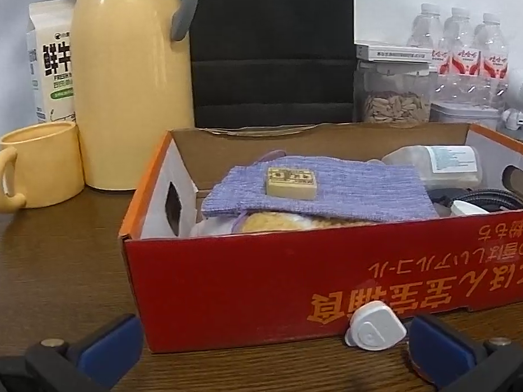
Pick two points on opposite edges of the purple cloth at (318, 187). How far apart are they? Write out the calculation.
True span ≈ 14.2 cm
Edge pixels: (215, 185), (425, 191)
Span in pixels = sqrt((425 - 215)^2 + (191 - 185)^2) = 210 px
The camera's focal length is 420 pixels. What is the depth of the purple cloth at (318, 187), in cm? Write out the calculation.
Distance = focal length * true span / span in pixels = 420 * 14.2 / 210 = 28.4 cm
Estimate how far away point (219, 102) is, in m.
0.562
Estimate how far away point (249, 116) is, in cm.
57.1
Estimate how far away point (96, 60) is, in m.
0.385
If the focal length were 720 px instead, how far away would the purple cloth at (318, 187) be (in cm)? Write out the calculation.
Distance = focal length * true span / span in pixels = 720 * 14.2 / 210 = 48.7 cm
